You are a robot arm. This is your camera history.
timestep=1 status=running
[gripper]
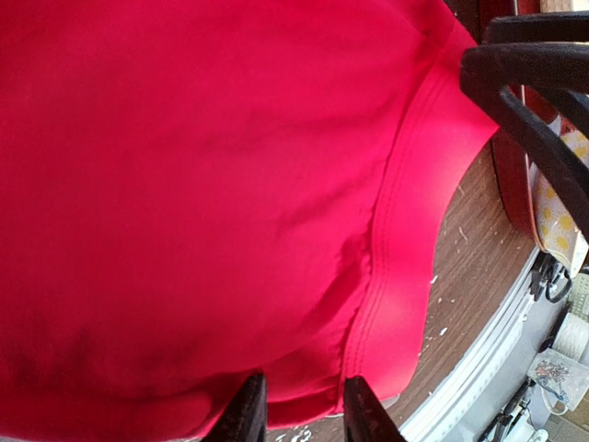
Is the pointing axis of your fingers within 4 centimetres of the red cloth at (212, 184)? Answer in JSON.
{"answer": false}

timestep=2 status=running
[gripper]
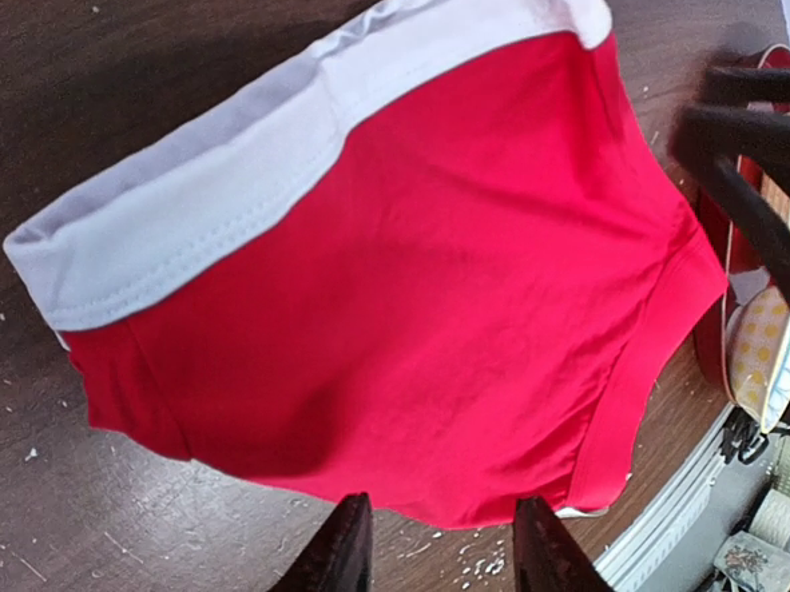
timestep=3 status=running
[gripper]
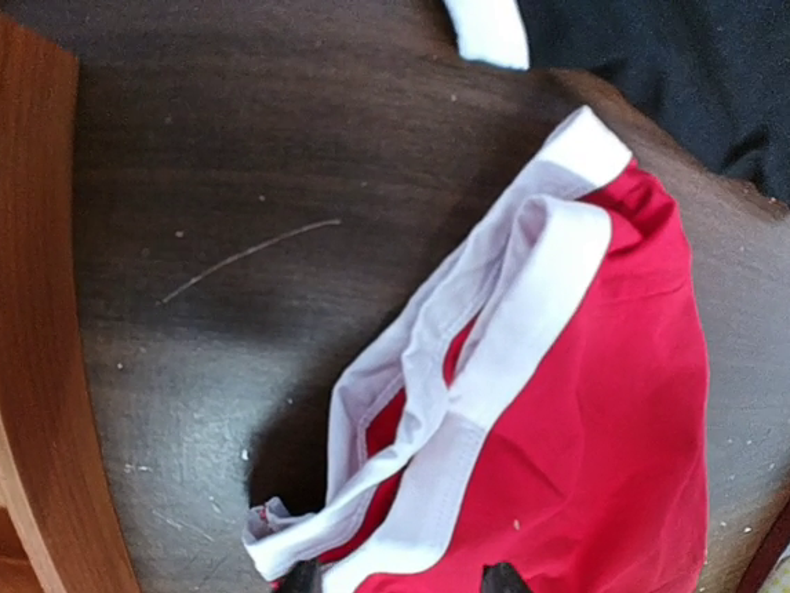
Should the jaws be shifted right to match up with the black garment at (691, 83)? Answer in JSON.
{"answer": true}

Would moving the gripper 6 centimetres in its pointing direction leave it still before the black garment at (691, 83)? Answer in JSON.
{"answer": true}

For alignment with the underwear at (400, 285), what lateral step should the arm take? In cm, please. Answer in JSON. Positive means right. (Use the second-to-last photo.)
{"right_cm": -1.3}

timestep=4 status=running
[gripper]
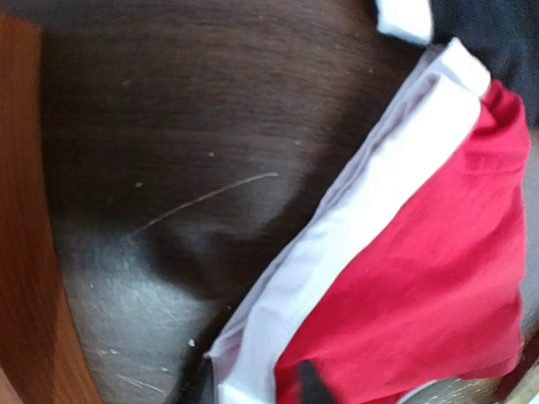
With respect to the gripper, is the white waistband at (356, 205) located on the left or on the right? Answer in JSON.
{"answer": "right"}

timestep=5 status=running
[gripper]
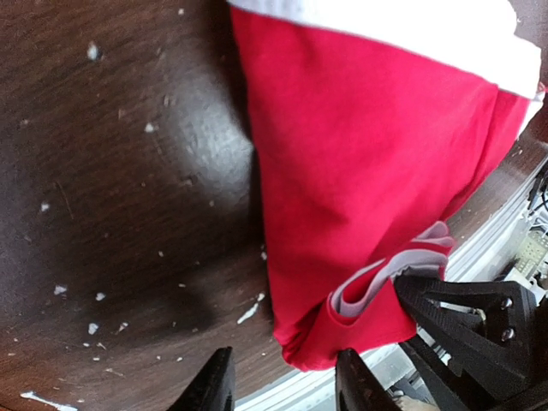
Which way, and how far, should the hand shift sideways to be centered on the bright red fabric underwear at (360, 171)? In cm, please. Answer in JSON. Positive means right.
{"right_cm": 1.6}

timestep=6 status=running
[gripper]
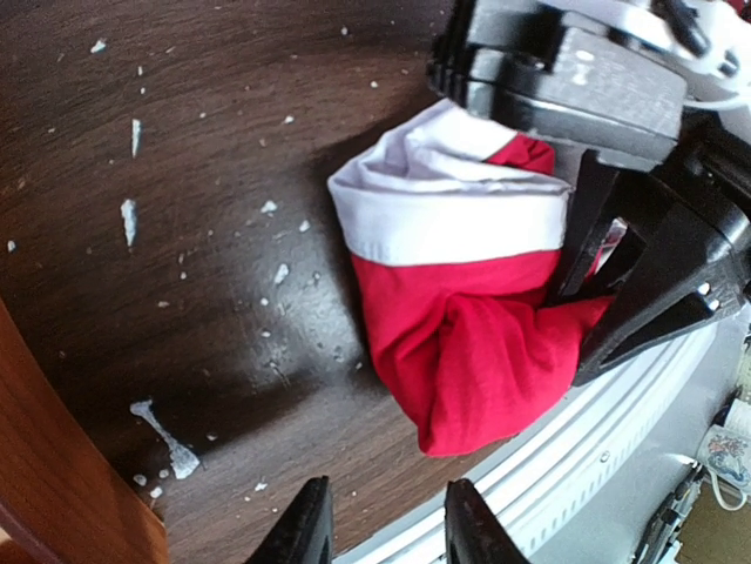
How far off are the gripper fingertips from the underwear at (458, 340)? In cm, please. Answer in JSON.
{"answer_cm": 4.9}

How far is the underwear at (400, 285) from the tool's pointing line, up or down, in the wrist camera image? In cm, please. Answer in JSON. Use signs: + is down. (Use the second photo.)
{"down_cm": -3.5}

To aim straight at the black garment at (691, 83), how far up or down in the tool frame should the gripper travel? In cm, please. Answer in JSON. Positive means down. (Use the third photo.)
{"down_cm": -11.6}

